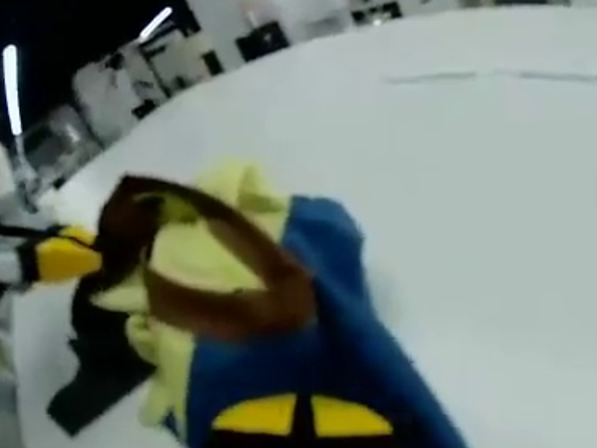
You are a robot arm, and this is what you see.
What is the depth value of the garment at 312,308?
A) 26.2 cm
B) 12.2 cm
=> B
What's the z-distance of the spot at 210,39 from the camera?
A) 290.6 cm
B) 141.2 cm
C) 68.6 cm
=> A
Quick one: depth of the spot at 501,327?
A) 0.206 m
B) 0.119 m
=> B
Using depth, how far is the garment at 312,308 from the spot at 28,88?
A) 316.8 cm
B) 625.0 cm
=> B
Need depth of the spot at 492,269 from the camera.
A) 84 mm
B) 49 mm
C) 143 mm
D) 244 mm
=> C
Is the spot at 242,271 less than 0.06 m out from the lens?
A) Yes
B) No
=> B
